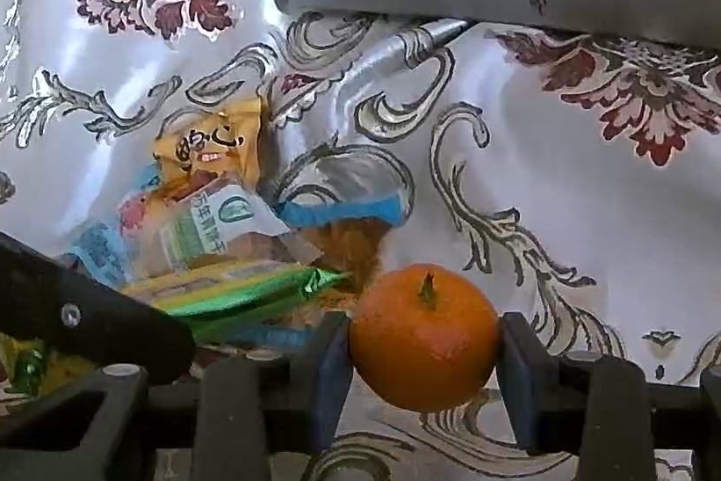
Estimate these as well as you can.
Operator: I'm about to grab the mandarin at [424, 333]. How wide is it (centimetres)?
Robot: Roughly 3 centimetres
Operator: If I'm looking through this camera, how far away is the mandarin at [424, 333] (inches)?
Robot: Roughly 5 inches
